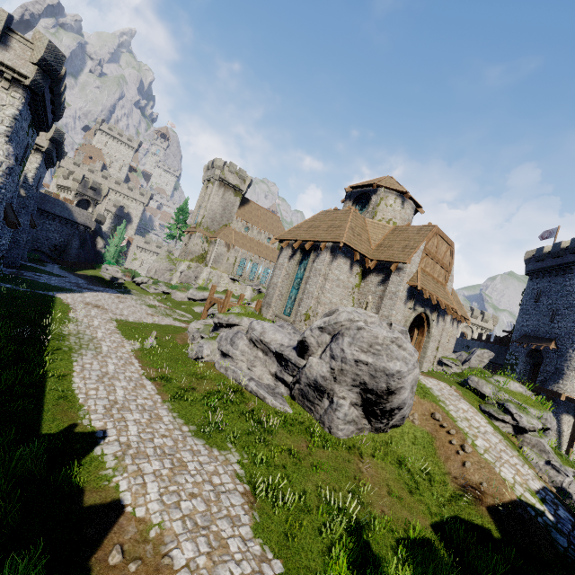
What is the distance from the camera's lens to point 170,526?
6.55 m

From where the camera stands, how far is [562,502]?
10.8 m

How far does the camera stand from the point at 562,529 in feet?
30.6

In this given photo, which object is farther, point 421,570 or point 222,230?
point 222,230

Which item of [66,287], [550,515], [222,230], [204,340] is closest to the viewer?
[550,515]

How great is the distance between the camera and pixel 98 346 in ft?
52.5

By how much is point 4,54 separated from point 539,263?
54.2m

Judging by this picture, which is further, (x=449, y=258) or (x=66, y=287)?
(x=66, y=287)

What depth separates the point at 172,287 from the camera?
4512 centimetres

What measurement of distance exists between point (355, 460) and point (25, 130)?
30.5 m

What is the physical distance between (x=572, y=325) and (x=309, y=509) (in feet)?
119

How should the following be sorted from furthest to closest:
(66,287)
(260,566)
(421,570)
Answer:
(66,287) → (421,570) → (260,566)

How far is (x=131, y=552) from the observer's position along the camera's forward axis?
583 cm

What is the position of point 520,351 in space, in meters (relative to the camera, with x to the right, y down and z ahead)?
(28.99, 7.99, 35.75)

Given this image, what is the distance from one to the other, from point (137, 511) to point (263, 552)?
3117 millimetres

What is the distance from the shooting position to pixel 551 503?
33.6 feet

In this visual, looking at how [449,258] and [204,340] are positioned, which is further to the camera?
[449,258]

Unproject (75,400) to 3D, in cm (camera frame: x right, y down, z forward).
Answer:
(-762, 404, 1031)

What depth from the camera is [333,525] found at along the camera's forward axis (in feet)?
27.1

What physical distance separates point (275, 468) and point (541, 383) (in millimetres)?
35498

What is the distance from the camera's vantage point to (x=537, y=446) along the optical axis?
14203 mm

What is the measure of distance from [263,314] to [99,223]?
2012 inches

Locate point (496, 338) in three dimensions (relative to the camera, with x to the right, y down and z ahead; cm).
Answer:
(3272, 795, 4503)
